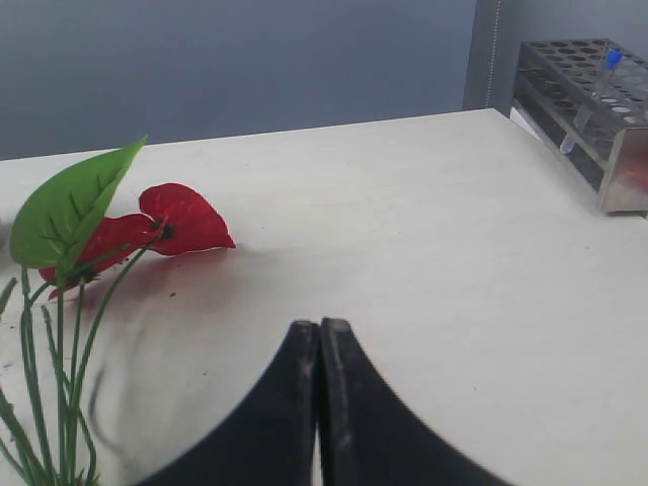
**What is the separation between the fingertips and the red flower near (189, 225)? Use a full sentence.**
The separation between the fingertips and the red flower near (189, 225) measures 31.4 centimeters.

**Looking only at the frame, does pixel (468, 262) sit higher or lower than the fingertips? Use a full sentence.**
Pixel (468, 262) is higher in the frame.

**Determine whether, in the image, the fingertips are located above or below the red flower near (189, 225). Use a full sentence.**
The fingertips appear below the red flower near (189, 225) in the image.

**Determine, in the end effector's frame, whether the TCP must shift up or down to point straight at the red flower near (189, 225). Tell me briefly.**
The gripper should go down.

